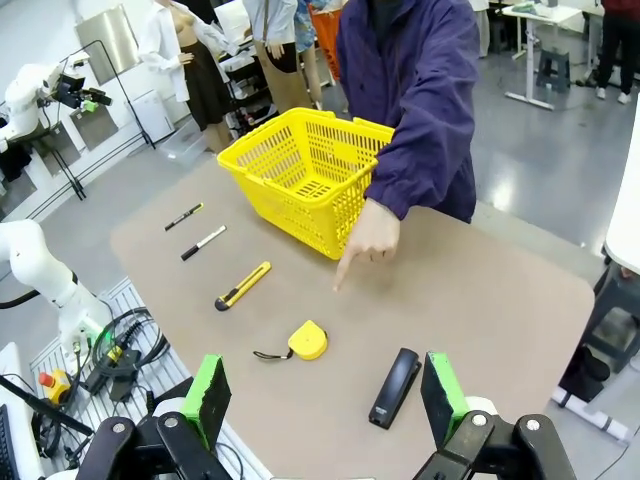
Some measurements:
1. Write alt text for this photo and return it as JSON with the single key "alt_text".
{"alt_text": "A person in a purple jacket points at a tabletop with a basket and several small items on it, seen from above a robot gripper."}
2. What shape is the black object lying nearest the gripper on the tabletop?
It is long and narrow, roughly like a bar.
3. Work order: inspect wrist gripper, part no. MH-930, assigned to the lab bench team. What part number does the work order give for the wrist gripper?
The part number given is MH-930.
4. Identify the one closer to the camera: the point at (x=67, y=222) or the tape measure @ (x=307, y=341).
The closer one is the tape measure @ (x=307, y=341).
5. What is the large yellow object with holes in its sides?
A plastic basket
